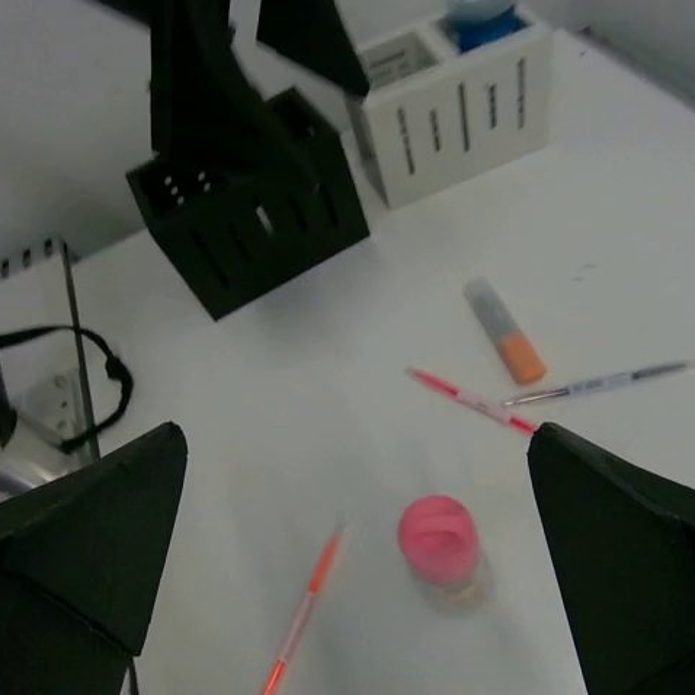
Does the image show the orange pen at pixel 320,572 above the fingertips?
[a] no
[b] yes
a

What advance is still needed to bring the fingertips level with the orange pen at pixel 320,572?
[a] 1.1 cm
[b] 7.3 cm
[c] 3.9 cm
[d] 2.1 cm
b

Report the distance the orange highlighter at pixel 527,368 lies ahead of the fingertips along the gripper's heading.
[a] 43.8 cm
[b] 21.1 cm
b

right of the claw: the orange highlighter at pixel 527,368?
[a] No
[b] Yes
b

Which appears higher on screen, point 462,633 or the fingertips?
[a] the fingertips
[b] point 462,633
a

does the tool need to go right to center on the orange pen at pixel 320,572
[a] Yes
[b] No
b

